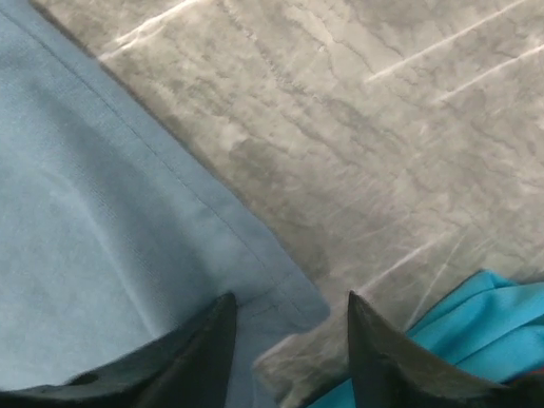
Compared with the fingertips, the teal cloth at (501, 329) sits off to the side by 0.082 metres right.
